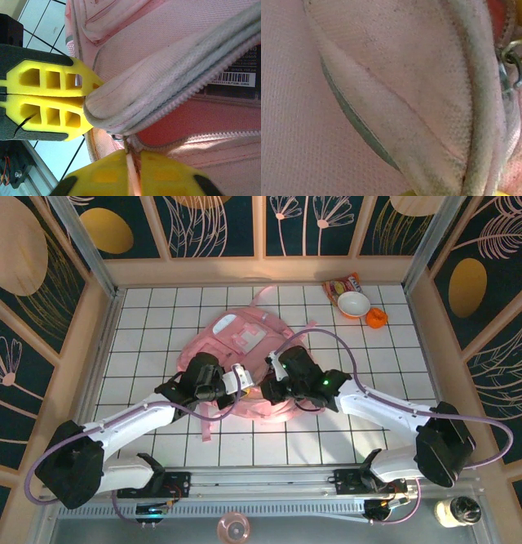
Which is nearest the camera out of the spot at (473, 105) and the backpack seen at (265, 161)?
The spot at (473, 105)
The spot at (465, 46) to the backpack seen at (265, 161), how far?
11.4 cm
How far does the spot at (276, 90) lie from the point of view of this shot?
16.6 cm
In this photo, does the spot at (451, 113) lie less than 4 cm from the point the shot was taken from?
No
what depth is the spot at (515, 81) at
7.8 cm
